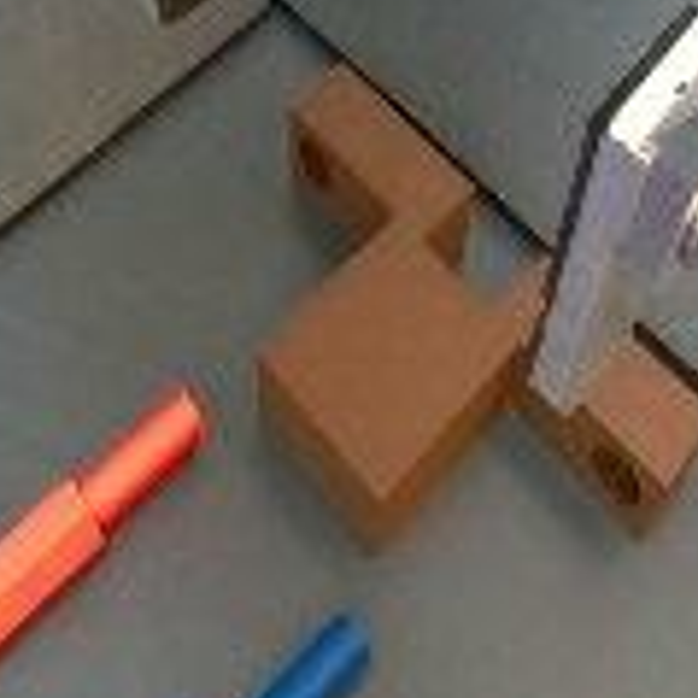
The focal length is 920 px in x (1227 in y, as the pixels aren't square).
Prompt: What depth does the camera see point <419, 407> at?
Response: About 0.308 metres.

Prompt: Tell me the distance between the camera and point <137, 671>.
Response: About 0.294 metres.

Prompt: What is the distance between point <495, 114> and point <630, 483>, measured point to point?
Response: About 0.129 metres.

Prompt: Is the distance from the camera to point <495, 114> greater than the distance to point <636, 454>? Answer yes or no.
Response: Yes.

Prompt: distance from camera to point <607, 501>?
Response: About 0.325 metres.

